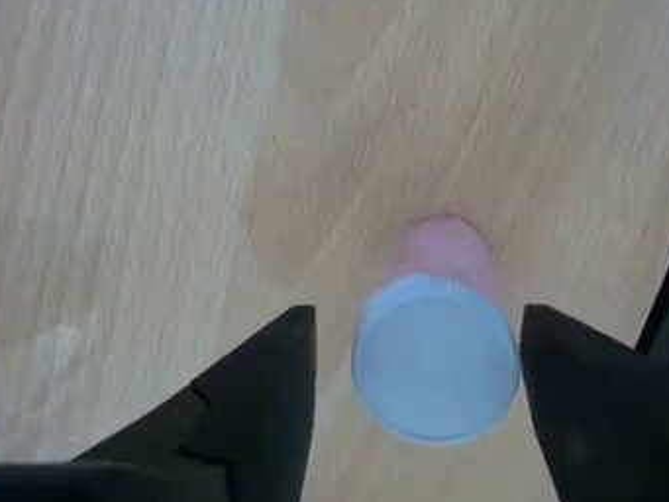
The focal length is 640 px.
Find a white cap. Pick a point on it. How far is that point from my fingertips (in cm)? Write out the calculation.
Where the fingertips would meet: at (416, 338), depth ≈ 11.0 cm
White cap: at (436, 367), depth ≈ 9.9 cm
Forward = object depth - fingertip depth = 9.9 - 11.0 = -1.1 cm
Right of the fingertips ≈ 0.2 cm
Down from the fingertips ≈ 0.3 cm
Straight-line distance = √(forward² + right² + down²) = √((-1.1)² + 0.2² + 0.3²) = 1.2 cm
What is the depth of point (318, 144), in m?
0.16
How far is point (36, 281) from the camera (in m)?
0.18
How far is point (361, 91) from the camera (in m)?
0.15
